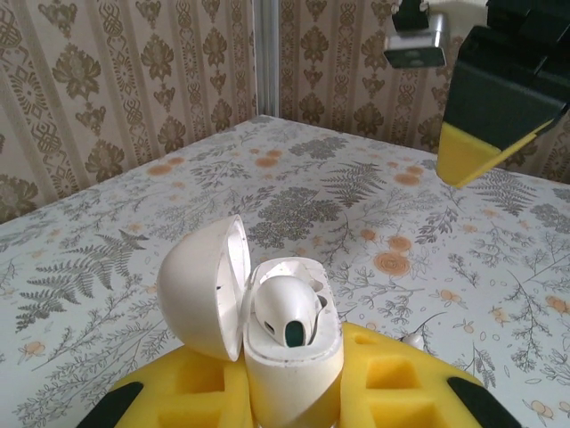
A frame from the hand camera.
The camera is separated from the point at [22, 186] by 467 mm.
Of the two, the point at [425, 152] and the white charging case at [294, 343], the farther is the point at [425, 152].
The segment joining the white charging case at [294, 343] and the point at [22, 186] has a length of 544 mm.
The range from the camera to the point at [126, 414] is 55 mm.
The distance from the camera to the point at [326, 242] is 422 mm.
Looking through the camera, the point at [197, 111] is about 696 mm away.
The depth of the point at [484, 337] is 308 mm.
